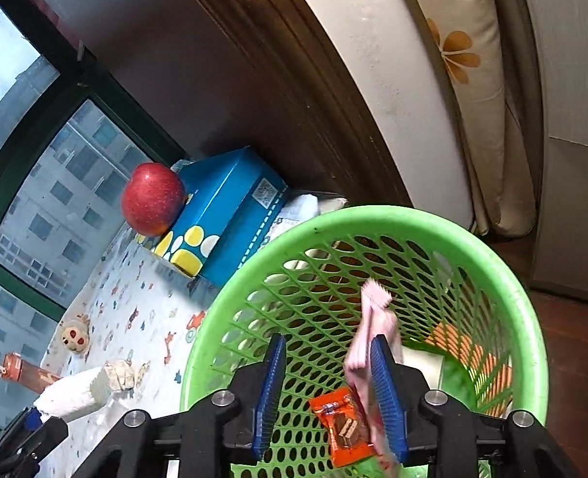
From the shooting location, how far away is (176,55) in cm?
25.5

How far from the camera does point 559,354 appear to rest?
45.7 centimetres

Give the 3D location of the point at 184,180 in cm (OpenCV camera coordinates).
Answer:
(-16.9, -9.2, 43.4)

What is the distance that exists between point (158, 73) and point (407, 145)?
0.37 meters

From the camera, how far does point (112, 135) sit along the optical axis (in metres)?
0.77

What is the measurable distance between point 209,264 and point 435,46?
1.646 feet

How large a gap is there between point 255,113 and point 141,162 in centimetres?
74.4

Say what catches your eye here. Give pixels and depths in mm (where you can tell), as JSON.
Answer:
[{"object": "crinkled pink wrapper", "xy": [360, 350]}, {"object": "perforated green basket", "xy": [528, 326], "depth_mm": 112}]

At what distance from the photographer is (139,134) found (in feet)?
2.60

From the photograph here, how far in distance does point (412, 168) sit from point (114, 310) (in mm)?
671

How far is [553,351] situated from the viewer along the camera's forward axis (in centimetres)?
47.2

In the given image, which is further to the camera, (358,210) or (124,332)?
(124,332)

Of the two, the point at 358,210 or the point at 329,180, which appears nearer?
the point at 358,210

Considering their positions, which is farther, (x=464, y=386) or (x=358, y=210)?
(x=464, y=386)

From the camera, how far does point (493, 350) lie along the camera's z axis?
16.1 centimetres

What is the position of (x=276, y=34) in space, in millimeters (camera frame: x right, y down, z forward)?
(-20, -176, 214)

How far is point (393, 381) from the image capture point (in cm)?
8.2

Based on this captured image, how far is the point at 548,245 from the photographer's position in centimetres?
44.3
